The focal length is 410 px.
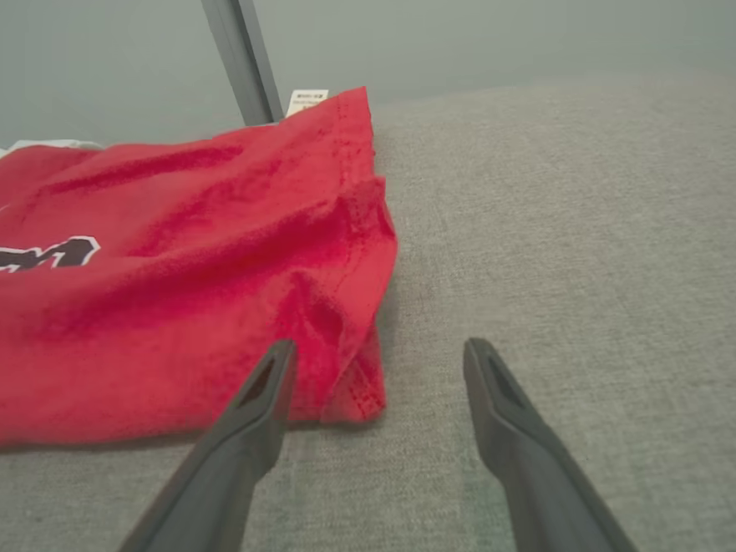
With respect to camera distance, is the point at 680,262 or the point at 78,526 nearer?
the point at 78,526

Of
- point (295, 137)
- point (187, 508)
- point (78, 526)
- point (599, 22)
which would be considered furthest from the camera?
point (599, 22)

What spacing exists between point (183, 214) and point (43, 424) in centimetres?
10.3

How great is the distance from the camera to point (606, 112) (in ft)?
0.885

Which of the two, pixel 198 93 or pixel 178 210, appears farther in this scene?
pixel 198 93

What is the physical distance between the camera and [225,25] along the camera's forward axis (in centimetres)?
60.2

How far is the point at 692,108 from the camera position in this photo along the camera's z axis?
0.260 meters

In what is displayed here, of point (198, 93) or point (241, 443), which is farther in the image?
point (198, 93)

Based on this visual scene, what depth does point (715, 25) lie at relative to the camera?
0.602 meters

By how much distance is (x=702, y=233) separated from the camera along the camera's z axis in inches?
6.45

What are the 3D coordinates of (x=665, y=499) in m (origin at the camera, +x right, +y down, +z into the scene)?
(0.074, 0.055, 0.095)

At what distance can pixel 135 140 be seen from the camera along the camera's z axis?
2.255 feet

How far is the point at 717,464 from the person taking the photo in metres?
0.099

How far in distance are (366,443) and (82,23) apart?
734 millimetres

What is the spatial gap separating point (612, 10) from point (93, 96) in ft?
2.532

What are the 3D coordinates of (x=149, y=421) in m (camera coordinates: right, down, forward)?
(-0.064, 0.043, 0.117)

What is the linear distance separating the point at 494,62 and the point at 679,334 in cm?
61.3

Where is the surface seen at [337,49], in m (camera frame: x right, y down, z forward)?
(-0.045, -0.326, 0.621)

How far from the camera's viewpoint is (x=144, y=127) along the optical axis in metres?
0.676

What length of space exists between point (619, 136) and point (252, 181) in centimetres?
20.5

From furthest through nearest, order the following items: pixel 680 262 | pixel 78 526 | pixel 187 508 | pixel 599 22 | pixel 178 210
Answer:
1. pixel 599 22
2. pixel 178 210
3. pixel 680 262
4. pixel 78 526
5. pixel 187 508

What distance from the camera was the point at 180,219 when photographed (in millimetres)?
190

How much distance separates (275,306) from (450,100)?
0.261 meters
